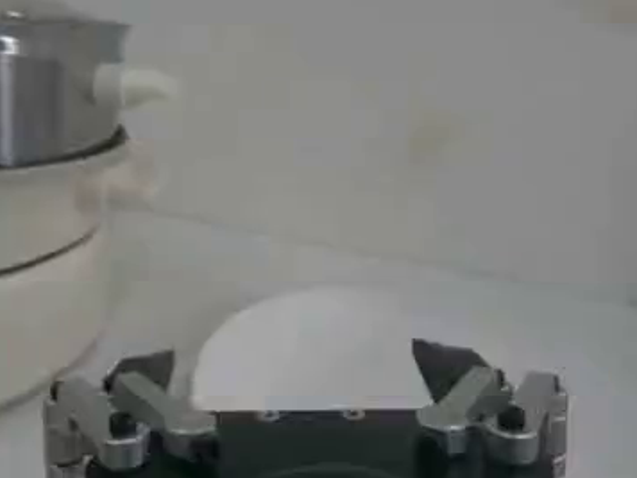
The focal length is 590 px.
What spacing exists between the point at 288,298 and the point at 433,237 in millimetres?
251

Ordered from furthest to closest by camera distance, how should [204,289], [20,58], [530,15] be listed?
[530,15] → [204,289] → [20,58]

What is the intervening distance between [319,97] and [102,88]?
350mm

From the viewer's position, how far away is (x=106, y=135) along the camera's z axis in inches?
13.33

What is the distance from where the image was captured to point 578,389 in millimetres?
454

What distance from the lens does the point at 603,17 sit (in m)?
0.590

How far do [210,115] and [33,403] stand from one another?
391 mm

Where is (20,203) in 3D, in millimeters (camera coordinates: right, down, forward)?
(-150, -18, 281)

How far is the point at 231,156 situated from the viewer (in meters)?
0.658

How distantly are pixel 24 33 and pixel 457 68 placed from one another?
1.510ft

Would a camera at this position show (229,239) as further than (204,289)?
Yes

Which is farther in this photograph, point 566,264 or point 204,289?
point 566,264

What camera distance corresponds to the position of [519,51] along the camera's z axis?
605 mm

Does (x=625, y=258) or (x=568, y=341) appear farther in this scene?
(x=625, y=258)

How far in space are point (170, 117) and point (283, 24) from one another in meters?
0.163

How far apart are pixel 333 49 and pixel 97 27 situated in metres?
0.352

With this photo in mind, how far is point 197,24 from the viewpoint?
62.5 centimetres

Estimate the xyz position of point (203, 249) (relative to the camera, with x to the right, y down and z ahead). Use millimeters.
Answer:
(-122, 11, 607)

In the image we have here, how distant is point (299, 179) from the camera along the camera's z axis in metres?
0.661

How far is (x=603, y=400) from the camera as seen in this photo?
0.442m

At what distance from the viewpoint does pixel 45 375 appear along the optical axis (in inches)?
13.39

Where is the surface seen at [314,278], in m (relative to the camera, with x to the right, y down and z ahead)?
(-0.006, 0.039, 0.589)

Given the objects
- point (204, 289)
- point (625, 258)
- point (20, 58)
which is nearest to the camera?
point (20, 58)
